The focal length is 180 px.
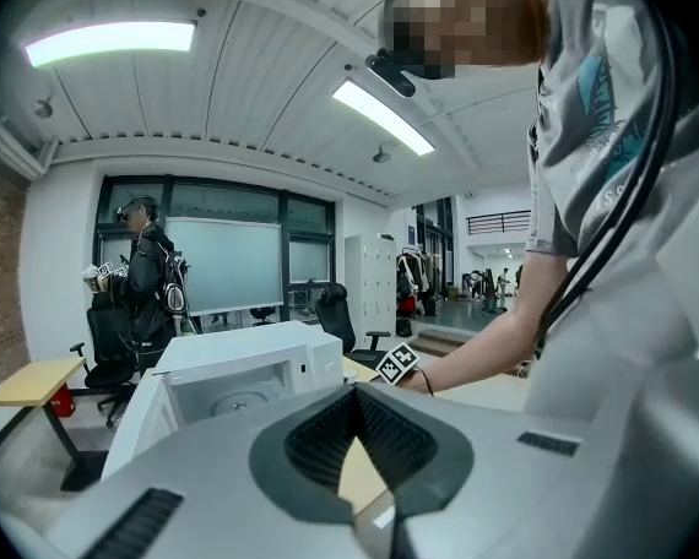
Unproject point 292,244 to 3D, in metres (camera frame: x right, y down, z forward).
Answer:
(-0.928, -0.575, 2.943)

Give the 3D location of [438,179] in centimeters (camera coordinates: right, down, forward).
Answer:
(158.1, -182.9, 294.7)

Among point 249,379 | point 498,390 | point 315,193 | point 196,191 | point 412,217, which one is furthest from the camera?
point 412,217

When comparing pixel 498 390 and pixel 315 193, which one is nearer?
pixel 498 390

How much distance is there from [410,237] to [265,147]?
3.638 metres

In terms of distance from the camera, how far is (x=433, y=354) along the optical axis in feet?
8.581

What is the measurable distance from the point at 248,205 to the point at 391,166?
2.298 metres

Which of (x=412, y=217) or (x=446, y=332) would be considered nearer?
(x=446, y=332)

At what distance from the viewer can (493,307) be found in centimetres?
422.2

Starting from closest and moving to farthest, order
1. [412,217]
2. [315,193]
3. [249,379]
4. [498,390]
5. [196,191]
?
[249,379] < [498,390] < [196,191] < [315,193] < [412,217]

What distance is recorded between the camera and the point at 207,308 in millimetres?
2140

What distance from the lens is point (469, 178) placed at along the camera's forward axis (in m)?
2.609

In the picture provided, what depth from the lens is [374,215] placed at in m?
3.677

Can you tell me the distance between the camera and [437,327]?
132.85 inches

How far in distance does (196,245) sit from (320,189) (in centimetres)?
203.5

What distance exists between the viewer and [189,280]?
1.993m

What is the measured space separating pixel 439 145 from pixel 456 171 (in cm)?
79.1

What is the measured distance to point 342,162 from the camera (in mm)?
2616

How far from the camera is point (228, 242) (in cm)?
232.5

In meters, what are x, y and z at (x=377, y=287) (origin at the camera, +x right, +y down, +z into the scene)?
(0.465, 0.133, 3.091)

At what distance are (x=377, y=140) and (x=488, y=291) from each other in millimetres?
4626

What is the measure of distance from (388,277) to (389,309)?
23.30 inches

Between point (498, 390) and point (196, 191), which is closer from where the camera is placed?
point (498, 390)
